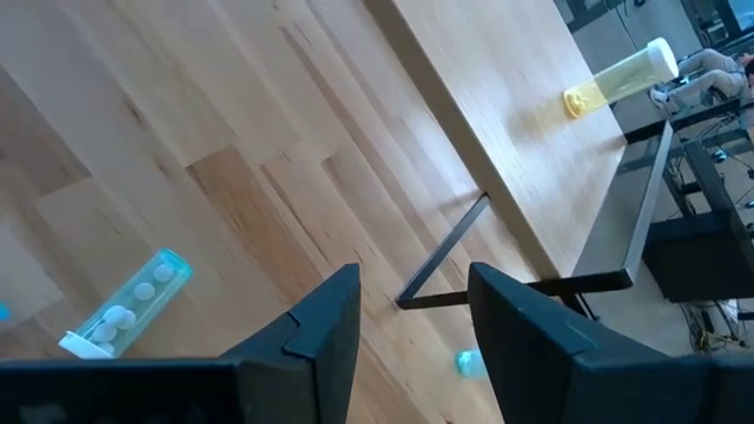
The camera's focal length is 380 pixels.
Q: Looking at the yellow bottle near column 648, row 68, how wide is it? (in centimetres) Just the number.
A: 2.2
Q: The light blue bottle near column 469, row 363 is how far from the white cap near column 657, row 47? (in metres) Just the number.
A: 0.280
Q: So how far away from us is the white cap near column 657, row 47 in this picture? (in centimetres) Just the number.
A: 23.0
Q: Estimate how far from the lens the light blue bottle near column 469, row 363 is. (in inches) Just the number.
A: 13.7
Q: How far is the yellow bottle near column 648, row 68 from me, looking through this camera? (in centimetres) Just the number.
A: 23.8
